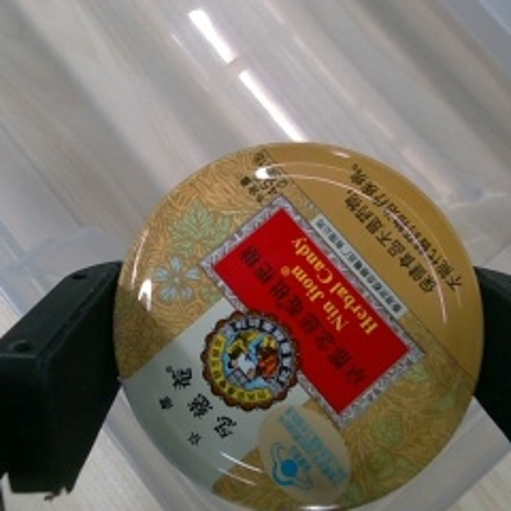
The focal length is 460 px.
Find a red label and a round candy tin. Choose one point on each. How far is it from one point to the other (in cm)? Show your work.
Red label: pixel (277, 271), depth: about 8.1 cm
Round candy tin: pixel (299, 318), depth: about 8.1 cm
Offset across the image: about 0.9 cm
Depth offset = 8.1 - 8.1 = 0.0 cm
Straight-line distance = sqrt(offset across the image^2 + depth offset^2) = sqrt(0.9^2 + 0.0^2) = 0.9 cm
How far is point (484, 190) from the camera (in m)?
0.214
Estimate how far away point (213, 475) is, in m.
0.081
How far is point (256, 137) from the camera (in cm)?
21.5
